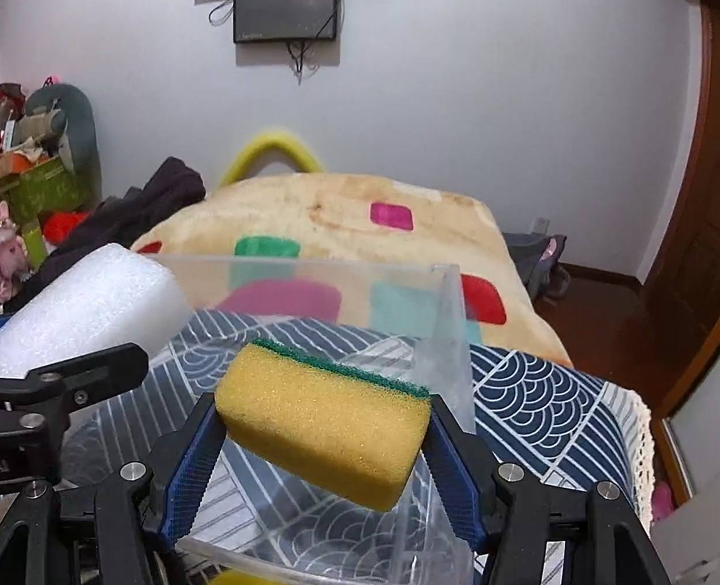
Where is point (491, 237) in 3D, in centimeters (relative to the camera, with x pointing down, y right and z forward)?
(-11.9, 28.1, 72.4)

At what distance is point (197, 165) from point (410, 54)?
1039mm

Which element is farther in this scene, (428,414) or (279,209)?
(279,209)

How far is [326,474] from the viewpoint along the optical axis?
90 millimetres

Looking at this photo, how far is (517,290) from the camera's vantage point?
1.972ft

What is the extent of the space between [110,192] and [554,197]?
2.219 meters

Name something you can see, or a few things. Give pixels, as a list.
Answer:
- clear box (444, 335)

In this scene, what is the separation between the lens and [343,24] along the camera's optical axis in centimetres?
111.3

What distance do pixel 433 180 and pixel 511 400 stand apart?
4.713 ft

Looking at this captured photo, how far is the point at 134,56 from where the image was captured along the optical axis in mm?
1089

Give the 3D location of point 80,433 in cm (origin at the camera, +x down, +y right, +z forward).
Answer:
(9.5, -19.0, 17.6)

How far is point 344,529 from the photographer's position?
0.151 m

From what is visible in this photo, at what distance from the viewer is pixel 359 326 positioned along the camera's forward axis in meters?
0.230

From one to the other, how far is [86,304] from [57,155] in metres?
1.688

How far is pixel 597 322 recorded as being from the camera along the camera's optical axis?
1489 millimetres

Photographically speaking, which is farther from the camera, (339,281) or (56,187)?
(56,187)

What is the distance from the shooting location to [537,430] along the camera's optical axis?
192mm

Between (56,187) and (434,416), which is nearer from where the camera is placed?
(434,416)
